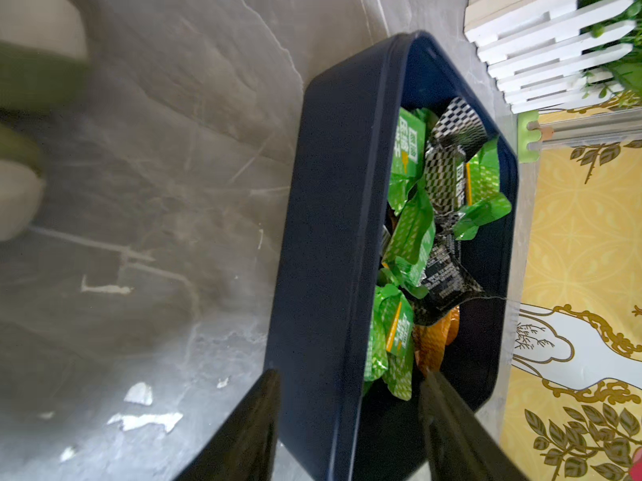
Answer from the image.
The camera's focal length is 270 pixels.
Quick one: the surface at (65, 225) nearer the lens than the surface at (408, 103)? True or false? true
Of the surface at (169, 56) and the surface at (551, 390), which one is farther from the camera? the surface at (551, 390)
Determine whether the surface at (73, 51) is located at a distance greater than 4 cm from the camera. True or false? true
